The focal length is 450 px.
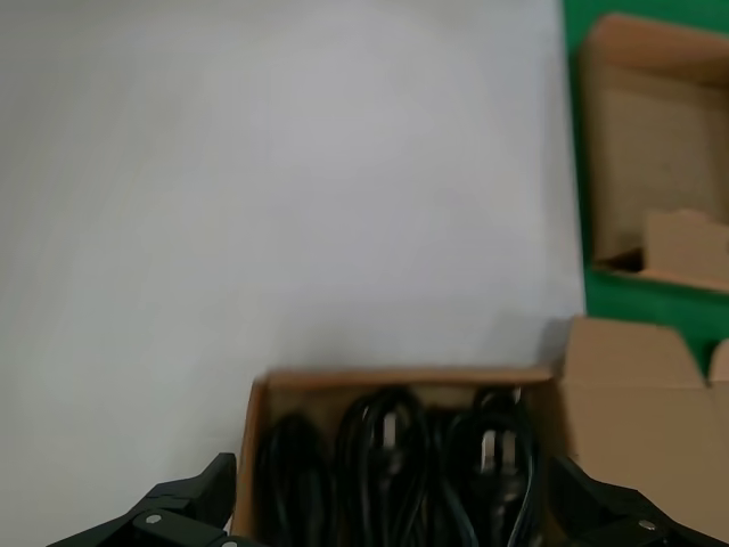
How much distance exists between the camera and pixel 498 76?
41.5 centimetres

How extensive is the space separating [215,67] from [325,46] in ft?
0.32

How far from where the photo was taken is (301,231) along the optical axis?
347 millimetres

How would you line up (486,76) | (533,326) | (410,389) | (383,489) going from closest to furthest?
(383,489) → (410,389) → (533,326) → (486,76)

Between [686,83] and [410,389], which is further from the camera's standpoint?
[686,83]

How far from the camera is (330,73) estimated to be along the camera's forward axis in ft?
1.29

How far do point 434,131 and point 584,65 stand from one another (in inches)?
6.44

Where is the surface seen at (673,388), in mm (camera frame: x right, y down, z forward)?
(226, 82, 325)

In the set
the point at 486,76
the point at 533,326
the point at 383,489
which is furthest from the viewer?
the point at 486,76

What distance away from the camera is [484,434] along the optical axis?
0.29 meters

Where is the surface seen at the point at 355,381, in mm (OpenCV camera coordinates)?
(-7, 69, 293)

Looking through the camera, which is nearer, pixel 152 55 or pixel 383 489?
pixel 383 489

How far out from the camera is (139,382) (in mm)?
302

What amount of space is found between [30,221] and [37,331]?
0.08m

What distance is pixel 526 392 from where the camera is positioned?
1.087 feet

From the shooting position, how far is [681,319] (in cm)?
37.9

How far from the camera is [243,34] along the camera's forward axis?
393 mm

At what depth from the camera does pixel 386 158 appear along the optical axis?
0.38 metres

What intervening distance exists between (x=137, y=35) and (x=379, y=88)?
0.697 ft

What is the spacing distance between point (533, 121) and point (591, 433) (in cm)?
27.0

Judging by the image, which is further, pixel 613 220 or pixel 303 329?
pixel 613 220

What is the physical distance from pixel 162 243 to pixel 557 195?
32.7cm

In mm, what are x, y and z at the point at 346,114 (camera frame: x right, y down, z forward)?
(-17, -139, 382)
